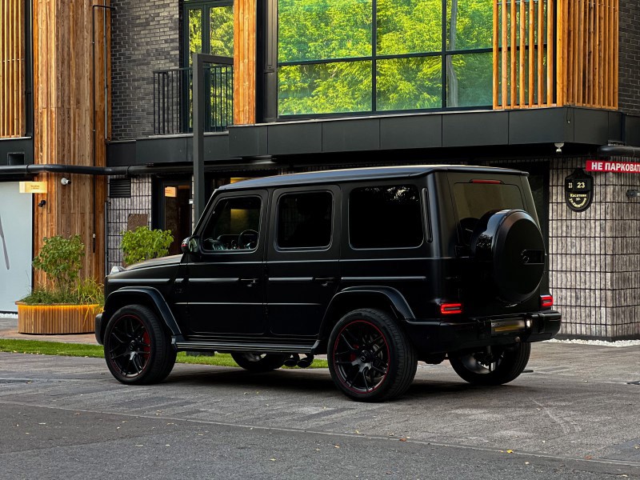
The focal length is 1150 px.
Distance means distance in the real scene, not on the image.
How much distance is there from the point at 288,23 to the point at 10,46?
664 centimetres

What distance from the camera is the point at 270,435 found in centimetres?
850

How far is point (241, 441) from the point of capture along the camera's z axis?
8234 millimetres

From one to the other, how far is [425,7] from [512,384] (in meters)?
8.47

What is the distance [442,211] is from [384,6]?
9487mm

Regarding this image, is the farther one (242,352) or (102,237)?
(102,237)

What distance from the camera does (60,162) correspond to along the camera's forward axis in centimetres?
2211

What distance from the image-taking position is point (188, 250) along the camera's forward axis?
11.4 metres

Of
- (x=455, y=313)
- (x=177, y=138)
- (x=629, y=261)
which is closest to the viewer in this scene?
(x=455, y=313)

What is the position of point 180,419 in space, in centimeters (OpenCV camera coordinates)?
(-114, 146, 941)

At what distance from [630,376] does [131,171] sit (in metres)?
12.6

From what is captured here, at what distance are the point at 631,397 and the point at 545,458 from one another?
10.5 feet

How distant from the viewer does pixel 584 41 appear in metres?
16.8

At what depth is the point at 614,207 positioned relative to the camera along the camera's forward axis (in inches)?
666

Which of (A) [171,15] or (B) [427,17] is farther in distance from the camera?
(A) [171,15]

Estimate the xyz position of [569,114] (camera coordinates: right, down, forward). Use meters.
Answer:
(3.52, -1.77, 16.28)

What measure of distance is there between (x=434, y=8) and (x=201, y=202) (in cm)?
543

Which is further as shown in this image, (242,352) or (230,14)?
(230,14)

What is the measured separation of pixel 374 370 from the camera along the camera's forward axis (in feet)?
32.9

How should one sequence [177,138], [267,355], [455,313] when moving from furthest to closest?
[177,138], [267,355], [455,313]

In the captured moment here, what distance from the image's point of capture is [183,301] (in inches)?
451

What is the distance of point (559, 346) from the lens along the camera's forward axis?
16.4 m

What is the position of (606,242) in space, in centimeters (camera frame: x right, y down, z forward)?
(420, 4, 1689)
